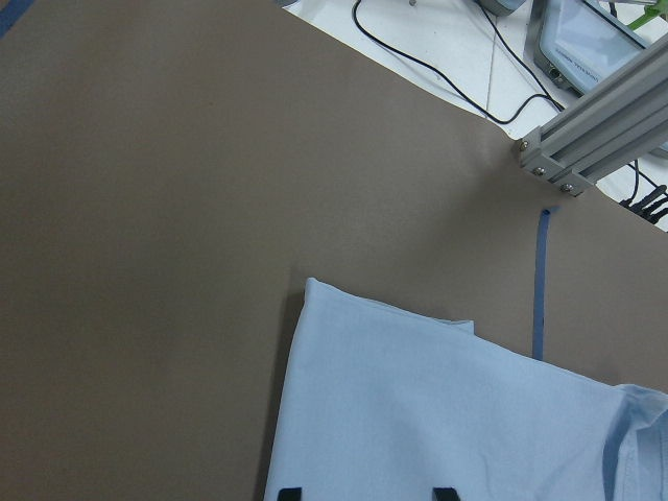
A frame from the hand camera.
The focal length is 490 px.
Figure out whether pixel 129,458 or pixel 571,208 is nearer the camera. pixel 129,458
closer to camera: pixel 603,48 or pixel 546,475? pixel 546,475
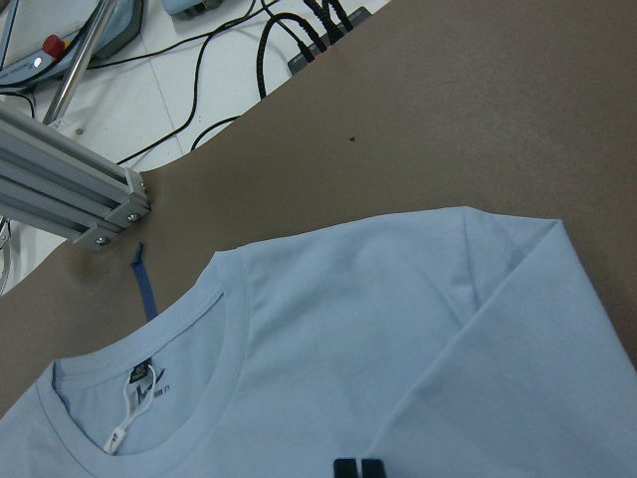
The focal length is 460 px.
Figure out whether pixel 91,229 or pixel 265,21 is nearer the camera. pixel 91,229
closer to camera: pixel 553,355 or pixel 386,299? pixel 553,355
